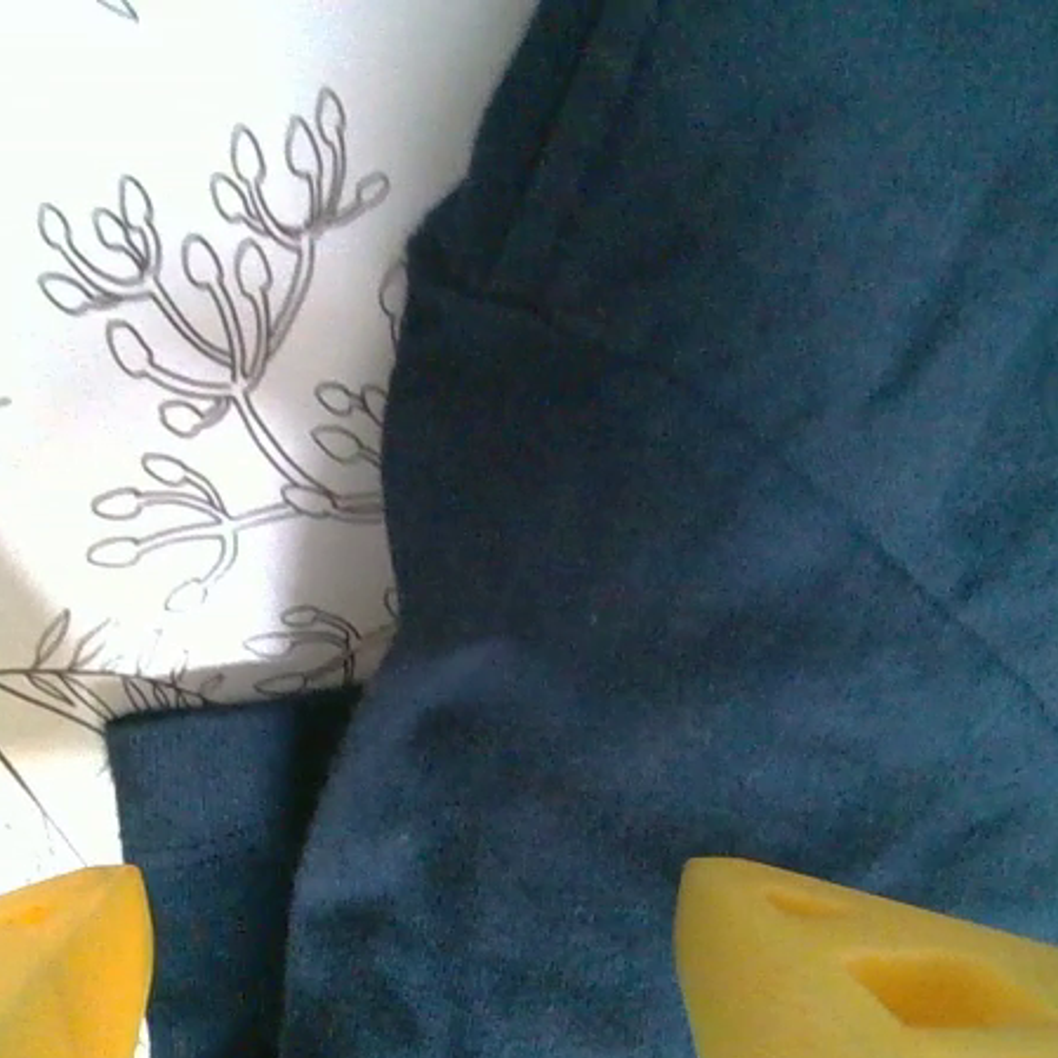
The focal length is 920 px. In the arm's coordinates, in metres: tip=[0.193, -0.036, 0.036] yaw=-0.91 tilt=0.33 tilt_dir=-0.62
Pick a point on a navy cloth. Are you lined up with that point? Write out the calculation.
Navy cloth: at (762, 430)
Going straight down, the gripper lands at: (368, 808)
Error right in the picture ≈ 0.051 m
Error up in the picture ≈ 0.041 m
Picture right, in the arm's axes = (cos(yaw), sin(yaw)) = (cos(-0.91), sin(-0.91)) = (0.614, -0.790)
Picture up, in the arm's axes = (-sin(yaw), cos(yaw)) = (0.790, 0.614)
Move = error right * picture right + error up * picture up = 0.051 * (0.614, -0.790) + 0.041 * (0.790, 0.614) = (0.064, -0.015) m
Goal = tip + move = (0.193, -0.036) + (0.064, -0.015) = (0.257, -0.051) m
Distance to move = sqrt(0.064^2 + (-0.015)^2) = 0.066 m
Lined up (within 0.02 m)? 0.066 >= 0.02, so no
